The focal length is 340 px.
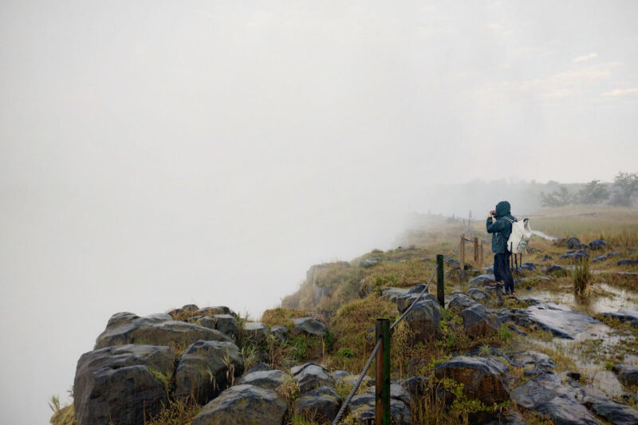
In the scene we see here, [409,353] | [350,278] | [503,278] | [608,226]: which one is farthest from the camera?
[608,226]

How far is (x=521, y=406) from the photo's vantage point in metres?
5.09

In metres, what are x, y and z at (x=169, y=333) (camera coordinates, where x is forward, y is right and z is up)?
(7.28, -3.17, -2.57)

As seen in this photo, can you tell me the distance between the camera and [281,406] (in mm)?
5023

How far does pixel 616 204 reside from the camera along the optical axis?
6956 cm

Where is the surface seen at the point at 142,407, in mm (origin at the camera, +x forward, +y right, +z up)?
(5426, -2794, -3091)

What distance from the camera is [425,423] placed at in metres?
4.94

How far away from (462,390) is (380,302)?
19.0ft

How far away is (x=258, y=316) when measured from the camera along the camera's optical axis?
11.4 meters

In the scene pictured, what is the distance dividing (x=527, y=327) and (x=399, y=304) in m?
3.12

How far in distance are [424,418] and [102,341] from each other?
20.9 ft

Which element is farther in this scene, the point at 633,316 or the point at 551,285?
the point at 551,285

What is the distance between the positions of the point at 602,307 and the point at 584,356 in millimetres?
4223

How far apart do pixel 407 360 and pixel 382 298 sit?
428 centimetres

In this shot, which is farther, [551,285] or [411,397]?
[551,285]

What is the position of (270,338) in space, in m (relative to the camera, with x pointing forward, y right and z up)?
(8.78, -1.24, -3.23)

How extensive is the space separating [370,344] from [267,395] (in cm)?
428

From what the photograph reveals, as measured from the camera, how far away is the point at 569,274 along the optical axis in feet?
43.4

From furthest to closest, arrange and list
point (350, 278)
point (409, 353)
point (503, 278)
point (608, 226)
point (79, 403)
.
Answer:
point (608, 226) → point (350, 278) → point (503, 278) → point (409, 353) → point (79, 403)

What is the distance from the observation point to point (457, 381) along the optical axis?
5.46 metres

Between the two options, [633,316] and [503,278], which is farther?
[503,278]

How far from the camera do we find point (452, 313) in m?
8.91

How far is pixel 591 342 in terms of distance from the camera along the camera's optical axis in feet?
24.2
